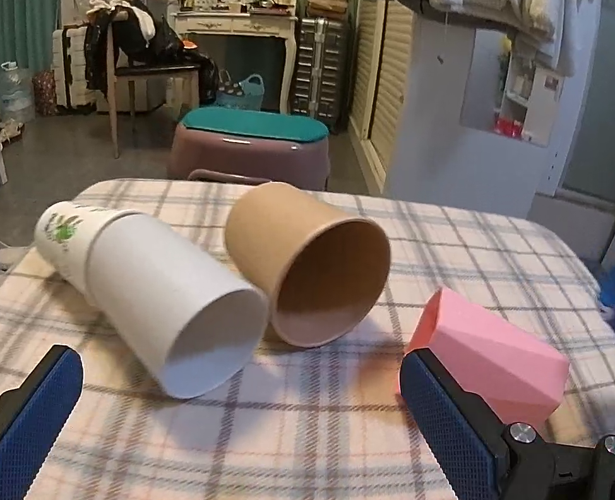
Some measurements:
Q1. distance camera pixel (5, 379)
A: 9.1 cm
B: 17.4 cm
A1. B

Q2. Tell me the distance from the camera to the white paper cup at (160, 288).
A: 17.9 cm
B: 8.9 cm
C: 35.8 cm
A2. A

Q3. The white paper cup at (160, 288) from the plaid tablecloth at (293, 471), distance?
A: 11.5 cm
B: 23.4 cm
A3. A

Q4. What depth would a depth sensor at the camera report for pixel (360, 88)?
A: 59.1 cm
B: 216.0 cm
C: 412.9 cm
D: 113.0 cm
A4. B

